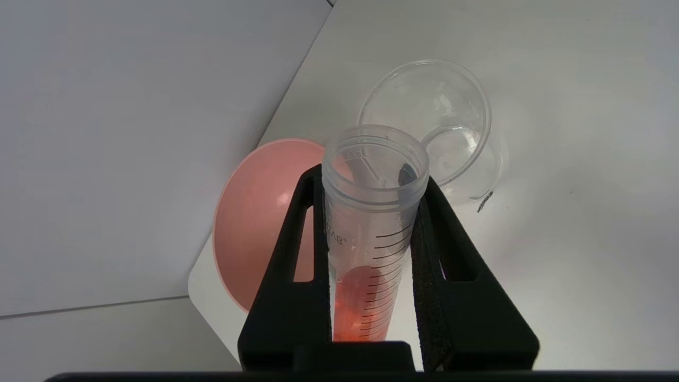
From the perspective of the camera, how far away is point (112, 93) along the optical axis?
26.7 centimetres

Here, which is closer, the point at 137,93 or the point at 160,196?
the point at 137,93

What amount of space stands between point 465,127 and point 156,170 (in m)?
0.288

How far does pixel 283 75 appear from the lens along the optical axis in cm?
38.6

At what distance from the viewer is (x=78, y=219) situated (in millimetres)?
294

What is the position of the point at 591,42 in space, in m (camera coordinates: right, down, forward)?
(0.194, -0.111, 0.256)

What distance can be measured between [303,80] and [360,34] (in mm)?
80

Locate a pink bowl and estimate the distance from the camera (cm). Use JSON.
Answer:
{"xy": [254, 223], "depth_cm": 33.6}

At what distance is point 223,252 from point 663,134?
0.347m

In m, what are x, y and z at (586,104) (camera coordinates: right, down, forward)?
(0.186, -0.062, 0.252)

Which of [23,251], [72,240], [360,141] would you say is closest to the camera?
[360,141]

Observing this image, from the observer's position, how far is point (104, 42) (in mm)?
247

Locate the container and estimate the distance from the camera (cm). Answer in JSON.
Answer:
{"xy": [432, 122], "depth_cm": 30.3}

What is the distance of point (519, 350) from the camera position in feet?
0.205

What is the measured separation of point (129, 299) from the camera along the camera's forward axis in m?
0.377

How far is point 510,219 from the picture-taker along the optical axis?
265 millimetres

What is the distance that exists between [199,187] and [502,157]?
30.3 centimetres

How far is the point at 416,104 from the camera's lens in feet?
0.859

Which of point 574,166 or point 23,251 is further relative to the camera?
point 23,251
